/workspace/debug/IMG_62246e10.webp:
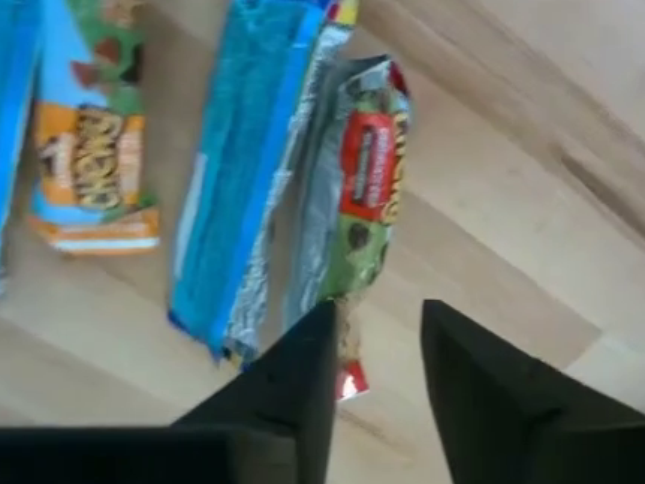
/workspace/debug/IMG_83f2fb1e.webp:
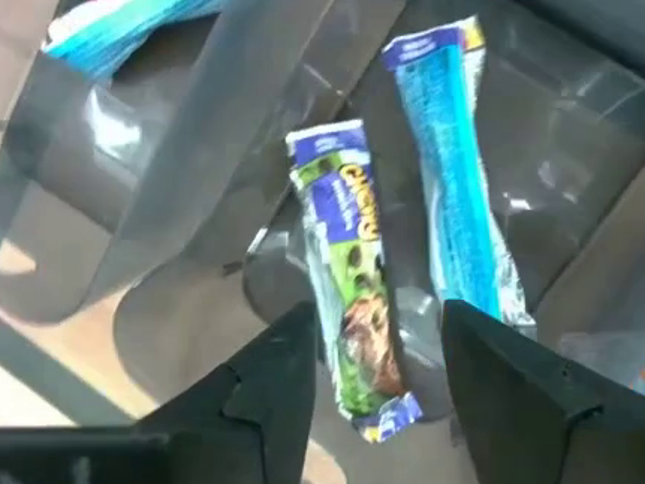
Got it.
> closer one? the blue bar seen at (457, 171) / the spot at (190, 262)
the blue bar seen at (457, 171)
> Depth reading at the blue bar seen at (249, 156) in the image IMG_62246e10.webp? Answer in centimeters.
14.1 centimeters
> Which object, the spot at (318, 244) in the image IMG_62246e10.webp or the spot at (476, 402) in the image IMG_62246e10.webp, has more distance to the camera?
the spot at (318, 244) in the image IMG_62246e10.webp
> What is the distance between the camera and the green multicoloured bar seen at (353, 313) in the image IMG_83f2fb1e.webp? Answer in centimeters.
19.6 centimeters
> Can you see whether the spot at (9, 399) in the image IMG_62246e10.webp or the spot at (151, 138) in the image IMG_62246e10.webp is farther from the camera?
the spot at (9, 399) in the image IMG_62246e10.webp
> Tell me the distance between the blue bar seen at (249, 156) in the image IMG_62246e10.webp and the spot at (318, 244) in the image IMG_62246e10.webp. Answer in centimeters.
3.4 centimeters
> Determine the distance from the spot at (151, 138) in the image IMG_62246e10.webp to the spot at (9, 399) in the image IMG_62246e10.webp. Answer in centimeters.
13.7 centimeters
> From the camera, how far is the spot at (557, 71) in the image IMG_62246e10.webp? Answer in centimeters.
14.7 centimeters
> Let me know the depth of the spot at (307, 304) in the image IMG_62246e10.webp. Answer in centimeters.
15.9 centimeters
